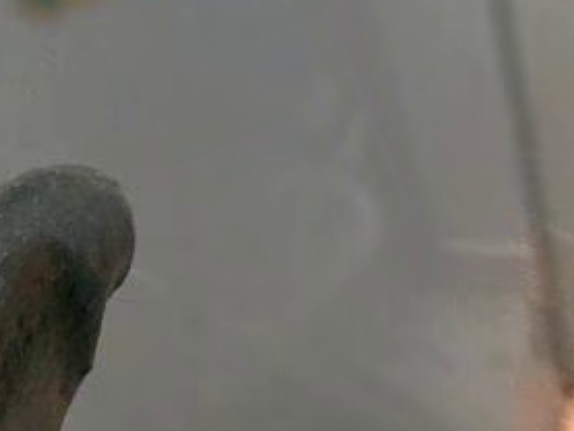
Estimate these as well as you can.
more distant: point (13, 342) or point (94, 313): Point (94, 313).
viewer distance to point (61, 394): 8.5 cm.
depth to point (67, 400): 8.8 cm.
Euclidean distance point (61, 394) to point (13, 342): 1.6 cm.
point (21, 311) camera range: 7.3 cm.
lens-to-point (36, 338) distance: 7.6 cm.
